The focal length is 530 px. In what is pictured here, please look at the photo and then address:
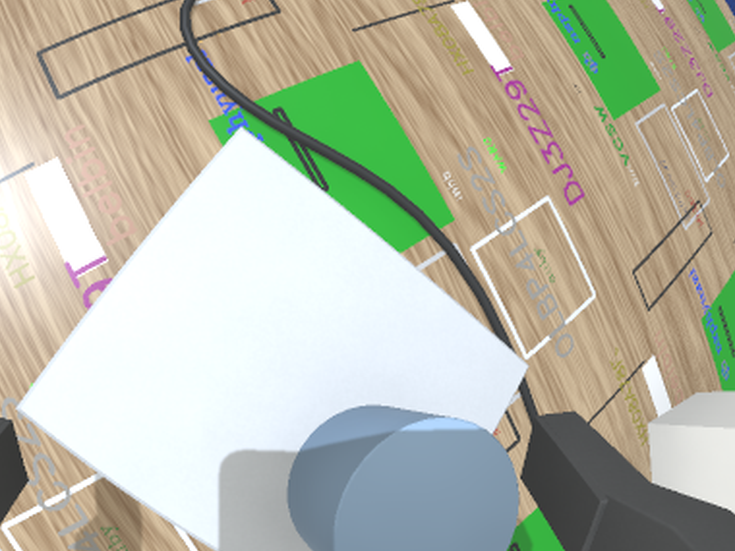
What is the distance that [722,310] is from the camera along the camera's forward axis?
0.292 metres

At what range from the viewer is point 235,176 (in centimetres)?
9.8

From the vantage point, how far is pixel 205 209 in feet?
0.310

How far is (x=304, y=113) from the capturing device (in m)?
0.197

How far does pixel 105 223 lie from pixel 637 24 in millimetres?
347

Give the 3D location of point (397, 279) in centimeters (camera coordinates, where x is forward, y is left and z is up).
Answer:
(10.8, -0.6, -0.1)

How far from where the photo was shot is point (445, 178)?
217 millimetres

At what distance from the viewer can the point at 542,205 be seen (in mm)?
237

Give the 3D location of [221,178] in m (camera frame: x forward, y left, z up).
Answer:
(0.096, 0.027, 0.018)

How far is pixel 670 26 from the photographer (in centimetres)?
32.7

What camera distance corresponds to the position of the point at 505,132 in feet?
0.772

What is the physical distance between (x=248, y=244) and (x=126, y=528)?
0.119 m
